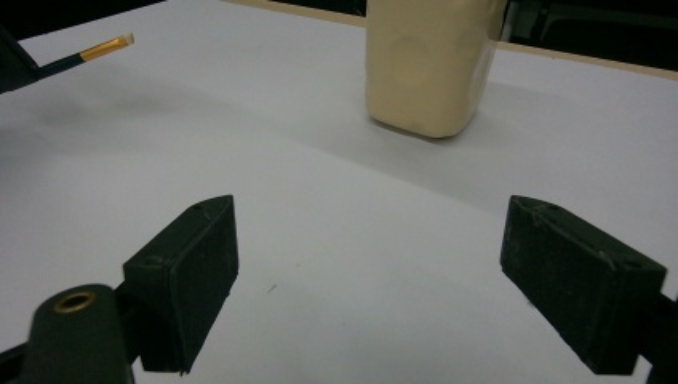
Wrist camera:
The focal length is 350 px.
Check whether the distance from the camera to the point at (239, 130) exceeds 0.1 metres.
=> yes
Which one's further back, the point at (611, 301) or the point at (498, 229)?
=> The point at (498, 229) is deeper.
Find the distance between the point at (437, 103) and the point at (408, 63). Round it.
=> Estimated: 0.03 metres.
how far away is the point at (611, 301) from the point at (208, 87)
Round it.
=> They're about 0.37 metres apart.
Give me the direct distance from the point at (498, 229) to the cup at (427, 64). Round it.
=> Around 0.12 metres, point to point.
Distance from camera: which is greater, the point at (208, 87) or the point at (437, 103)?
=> The point at (208, 87), it's more distant.
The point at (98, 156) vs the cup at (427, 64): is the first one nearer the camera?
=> no
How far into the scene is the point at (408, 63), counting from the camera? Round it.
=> Estimated at 0.24 metres.
